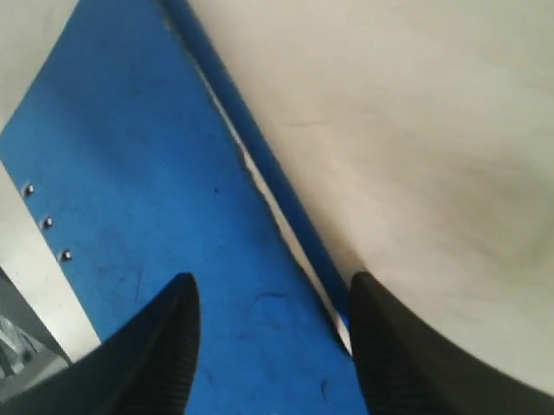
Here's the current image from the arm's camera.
**Camera-to-spot at <32, 233> range?
A) 0.462m B) 0.301m C) 0.709m D) 1.089m**
B

**Give me the range from the camera to the spot at <514, 73>.
A) 0.264m B) 0.146m C) 0.081m D) 0.476m**
C

**Is the spot at <185, 218> more than 0.19m from where the picture was taken?
A) No B) Yes**
A

**Let me know the depth of the spot at <369, 226>.
A) 0.113m B) 0.214m**
A

**Please tell me the depth of the spot at <468, 202> as seen from the camera.
A) 0.049m B) 0.094m**
B

**Estimate how far from the lens the spot at <428, 132> is.
A) 0.095m B) 0.184m**
A

**Checking: how far is the spot at <505, 82> from my camera right now?
A) 0.148m B) 0.046m C) 0.082m**
C

**How much is the distance from the spot at <428, 132> to the spot at <505, 82>? Answer in m.**
0.018m

